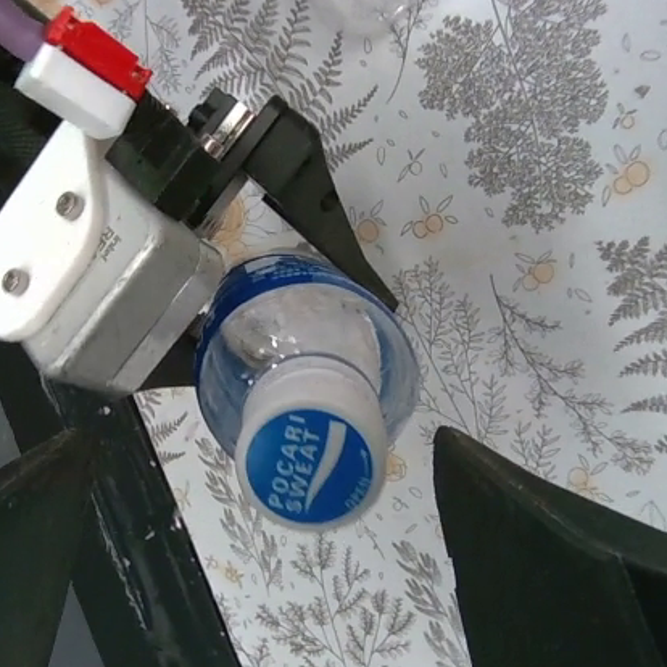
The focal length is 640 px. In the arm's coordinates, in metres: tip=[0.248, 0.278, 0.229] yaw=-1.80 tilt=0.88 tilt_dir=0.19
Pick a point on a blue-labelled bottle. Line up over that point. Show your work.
Blue-labelled bottle: at (308, 377)
Where the gripper would land: (443, 365)
Gap right in the image ≈ 0.017 m, ignoring height (the point only appears left of the landing spot because of the viewpoint)
Gap up in the image ≈ 0.017 m
Image right, in the arm's axes = (cos(yaw), sin(yaw)) = (cos(-1.80), sin(-1.80)) = (-0.227, -0.974)
Image up, in the arm's axes = (-sin(yaw), cos(yaw)) = (0.974, -0.227)
Move = gap right × image right + gap up × image up = 0.017 × (-0.227, -0.974) + 0.017 × (0.974, -0.227) = (0.013, -0.020) m
Target = tip + move = (0.248, 0.278) + (0.013, -0.020) = (0.261, 0.258) m
Length of the move = √(0.013² + (-0.020)²) = 0.024 m
Already lined up (within 0.02 m)? 0.024 ≥ 0.02, so no
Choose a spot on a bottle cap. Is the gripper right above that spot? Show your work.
Bottle cap: at (311, 443)
Where the gripper would land: (443, 365)
Gap right in the image ≈ 0.021 m, ignoring height (the point only appears left of the landing spot because of the viewpoint)
Gap up in the image ≈ 0.006 m, ignoring height (the point only appears below the landing spot because of the viewpoint)
Image right, in the arm's axes = (cos(yaw), sin(yaw)) = (cos(-1.80), sin(-1.80)) = (-0.227, -0.974)
Image up, in the arm's axes = (-sin(yaw), cos(yaw)) = (0.974, -0.227)
Move = gap right × image right + gap up × image up = 0.021 × (-0.227, -0.974) + 0.006 × (0.974, -0.227) = (0.001, -0.022) m
Target = tip + move = (0.248, 0.278) + (0.001, -0.022) = (0.249, 0.256) m
Length of the move = √(0.001² + (-0.022)²) = 0.022 m
Lined up (within 0.02 m)? 0.022 ≥ 0.02, so no
